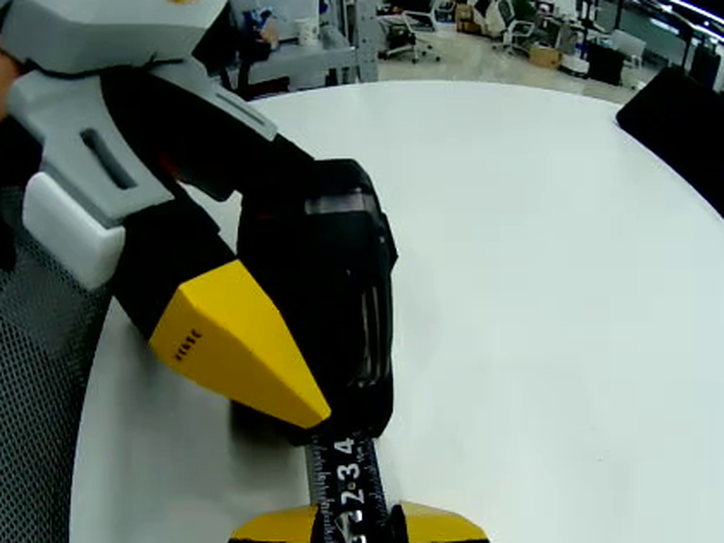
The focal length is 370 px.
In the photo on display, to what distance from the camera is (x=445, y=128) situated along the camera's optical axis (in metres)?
0.33

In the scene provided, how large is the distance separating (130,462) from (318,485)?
0.302 feet

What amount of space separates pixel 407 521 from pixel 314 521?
26mm

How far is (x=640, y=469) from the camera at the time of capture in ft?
0.36

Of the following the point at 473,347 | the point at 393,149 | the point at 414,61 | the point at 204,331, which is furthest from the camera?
the point at 414,61

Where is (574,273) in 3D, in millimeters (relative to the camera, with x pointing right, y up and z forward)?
(125, 4, 191)

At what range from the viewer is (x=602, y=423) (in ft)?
0.42

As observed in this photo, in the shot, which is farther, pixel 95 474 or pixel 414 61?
pixel 414 61

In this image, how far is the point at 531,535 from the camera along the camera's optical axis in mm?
99

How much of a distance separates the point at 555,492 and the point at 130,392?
197mm

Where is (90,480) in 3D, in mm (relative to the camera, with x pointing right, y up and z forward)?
(-125, -89, 113)

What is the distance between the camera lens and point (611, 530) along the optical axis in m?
0.09

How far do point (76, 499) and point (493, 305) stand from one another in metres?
0.23

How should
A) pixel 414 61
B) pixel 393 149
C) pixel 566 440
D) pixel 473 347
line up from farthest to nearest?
1. pixel 414 61
2. pixel 393 149
3. pixel 473 347
4. pixel 566 440

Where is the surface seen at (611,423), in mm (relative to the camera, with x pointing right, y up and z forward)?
(114, -62, 127)

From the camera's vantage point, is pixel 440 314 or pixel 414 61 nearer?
pixel 440 314

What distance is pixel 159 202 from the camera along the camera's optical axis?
84mm

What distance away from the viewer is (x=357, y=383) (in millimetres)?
105

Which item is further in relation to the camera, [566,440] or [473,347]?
[473,347]

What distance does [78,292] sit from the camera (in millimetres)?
182

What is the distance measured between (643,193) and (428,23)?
14.410 ft

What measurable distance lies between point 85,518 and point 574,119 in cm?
56.3

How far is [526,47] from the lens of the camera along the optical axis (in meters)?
3.47
